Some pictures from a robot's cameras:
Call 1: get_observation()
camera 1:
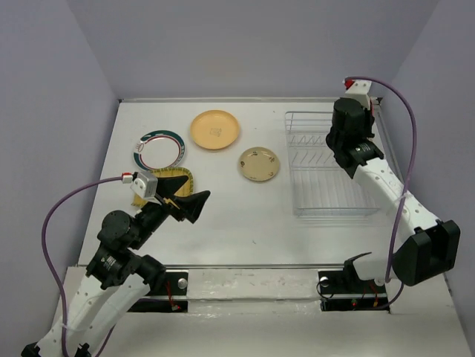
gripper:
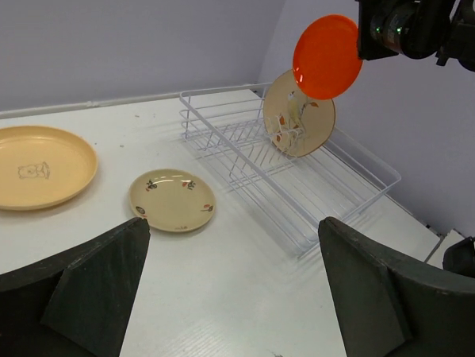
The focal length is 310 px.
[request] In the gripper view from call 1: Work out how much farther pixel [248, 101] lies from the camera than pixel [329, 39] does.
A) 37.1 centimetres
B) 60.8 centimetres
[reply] A) 37.1 centimetres
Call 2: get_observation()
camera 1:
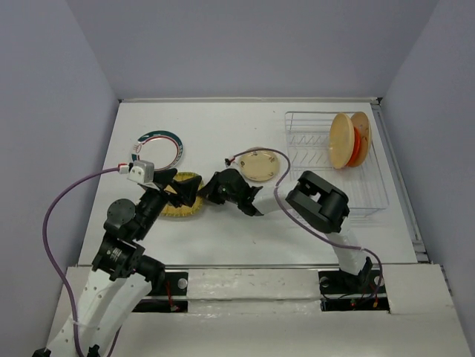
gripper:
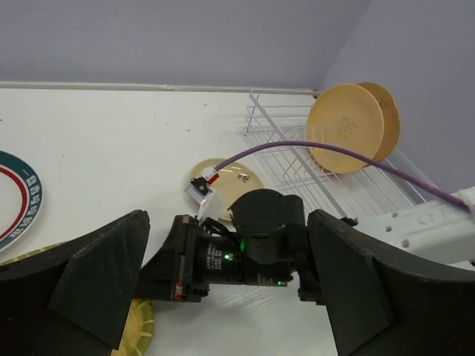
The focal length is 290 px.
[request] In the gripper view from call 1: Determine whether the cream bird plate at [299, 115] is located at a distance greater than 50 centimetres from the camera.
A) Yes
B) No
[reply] A) Yes
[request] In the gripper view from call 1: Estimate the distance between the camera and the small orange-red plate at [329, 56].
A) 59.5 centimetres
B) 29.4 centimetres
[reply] A) 59.5 centimetres
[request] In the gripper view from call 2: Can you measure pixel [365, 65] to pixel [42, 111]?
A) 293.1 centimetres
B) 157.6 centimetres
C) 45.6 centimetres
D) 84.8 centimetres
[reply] D) 84.8 centimetres
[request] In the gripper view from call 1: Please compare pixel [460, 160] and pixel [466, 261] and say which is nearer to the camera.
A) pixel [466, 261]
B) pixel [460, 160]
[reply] A) pixel [466, 261]
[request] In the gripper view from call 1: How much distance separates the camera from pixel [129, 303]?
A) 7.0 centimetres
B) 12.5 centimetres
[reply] B) 12.5 centimetres
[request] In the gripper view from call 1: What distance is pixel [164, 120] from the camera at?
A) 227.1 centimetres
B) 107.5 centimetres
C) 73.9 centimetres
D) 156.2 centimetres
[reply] C) 73.9 centimetres
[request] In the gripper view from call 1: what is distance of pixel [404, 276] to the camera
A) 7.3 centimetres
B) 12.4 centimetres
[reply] A) 7.3 centimetres
